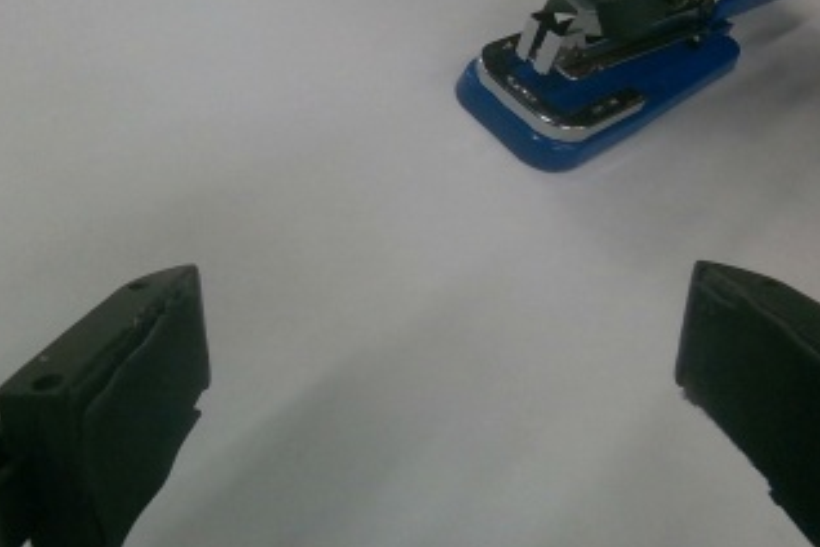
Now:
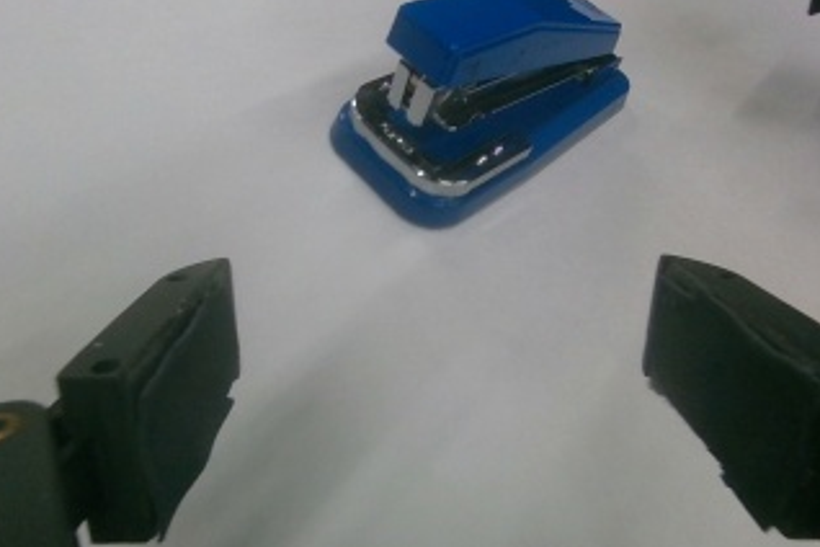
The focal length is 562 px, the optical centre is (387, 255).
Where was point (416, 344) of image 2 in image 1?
[541, 266]
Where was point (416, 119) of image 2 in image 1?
[542, 69]
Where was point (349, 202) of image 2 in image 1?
[475, 147]
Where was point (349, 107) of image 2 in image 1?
[475, 64]
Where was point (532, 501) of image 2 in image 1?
[651, 403]
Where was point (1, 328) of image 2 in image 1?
[198, 234]
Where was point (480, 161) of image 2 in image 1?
[598, 110]
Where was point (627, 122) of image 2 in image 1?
[738, 85]
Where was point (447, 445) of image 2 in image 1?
[572, 350]
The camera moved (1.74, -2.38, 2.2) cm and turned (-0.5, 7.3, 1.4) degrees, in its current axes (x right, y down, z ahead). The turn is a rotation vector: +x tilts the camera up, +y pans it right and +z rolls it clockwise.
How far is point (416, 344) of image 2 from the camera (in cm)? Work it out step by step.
Same point in image 1: (541, 266)
Lens distortion: small
Corrected for the turn = (541, 266) rotated by (0.5, -7.3, -1.4) degrees = (466, 258)
Disparity in y = 258 - 344 = -86 px
Pixels from centre = 258 - 255 = 3 px
Depth = (focal length · move down - pixels from centre · move ahead) / disparity = (562 · (-2.38) - 3 · 2.2) / (-86) = (-1337.56 - 6.6) / (-86) = -1344.16 / (-86) = 15.6 cm
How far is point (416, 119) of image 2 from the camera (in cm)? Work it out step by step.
Same point in image 1: (542, 69)
Lens distortion: small
Corrected for the turn = (542, 69) rotated by (0.5, -7.3, -1.4) degrees = (463, 66)
Disparity in y = 66 - 119 = -53 px
Pixels from centre = 66 - 255 = -189 px
Depth = (focal length · move down - pixels from centre · move ahead) / disparity = (562 · (-2.38) - (-189) · 2.2) / (-53) = (-1337.56 - (-415.8)) / (-53) = -921.76 / (-53) = 17.4 cm
